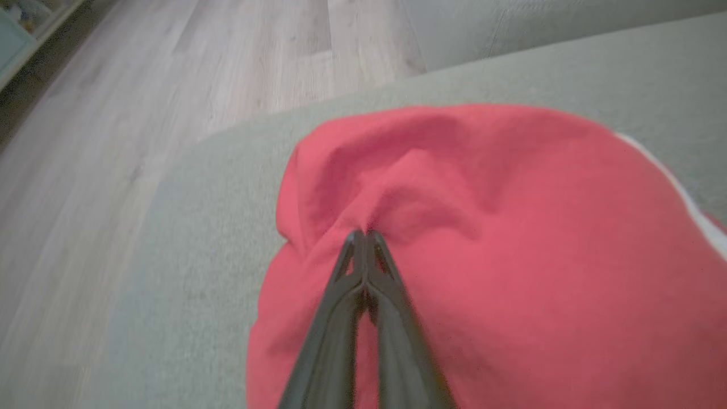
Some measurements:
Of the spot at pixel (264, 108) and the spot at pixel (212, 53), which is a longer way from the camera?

The spot at pixel (212, 53) is more distant.

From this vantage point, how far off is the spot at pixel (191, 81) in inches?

Depth: 40.0 in.

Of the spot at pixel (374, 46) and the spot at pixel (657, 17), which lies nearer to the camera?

The spot at pixel (657, 17) is closer to the camera.

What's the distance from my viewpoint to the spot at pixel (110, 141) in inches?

37.0 in, roughly.

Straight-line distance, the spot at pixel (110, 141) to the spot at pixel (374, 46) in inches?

roughly 38.3 in

